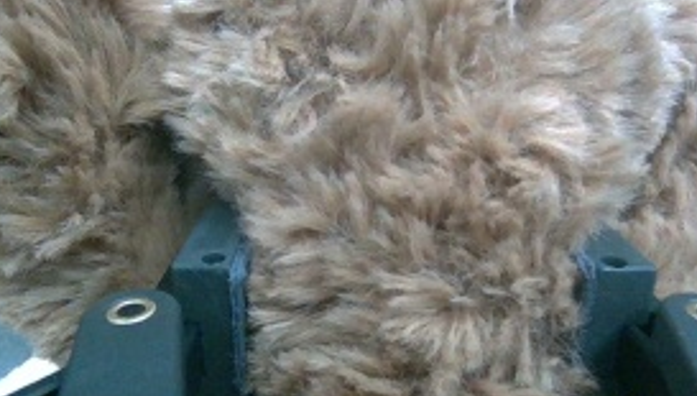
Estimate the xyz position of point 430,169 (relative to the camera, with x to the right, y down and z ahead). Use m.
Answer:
(0.011, -0.004, 0.075)

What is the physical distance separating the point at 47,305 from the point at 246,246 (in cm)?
3.8

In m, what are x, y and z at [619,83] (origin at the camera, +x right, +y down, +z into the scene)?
(0.039, -0.016, 0.080)

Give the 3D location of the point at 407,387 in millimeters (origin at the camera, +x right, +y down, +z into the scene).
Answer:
(8, 27, 79)

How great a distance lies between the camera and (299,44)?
0.077 meters

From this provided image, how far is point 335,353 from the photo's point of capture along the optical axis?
3.16 inches

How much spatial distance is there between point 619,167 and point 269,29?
5.3 centimetres

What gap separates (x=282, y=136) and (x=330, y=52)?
0.013 m

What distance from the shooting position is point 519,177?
7.5 cm

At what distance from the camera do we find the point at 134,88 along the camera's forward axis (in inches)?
3.30

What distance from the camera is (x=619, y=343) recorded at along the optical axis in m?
0.078

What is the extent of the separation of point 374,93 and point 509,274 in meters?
0.031

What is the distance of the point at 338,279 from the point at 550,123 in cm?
3.6

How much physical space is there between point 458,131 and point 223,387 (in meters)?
0.050

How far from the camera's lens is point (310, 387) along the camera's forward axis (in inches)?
3.18

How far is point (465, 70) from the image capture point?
76 millimetres

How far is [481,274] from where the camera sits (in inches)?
3.06

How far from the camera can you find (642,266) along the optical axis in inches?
2.94
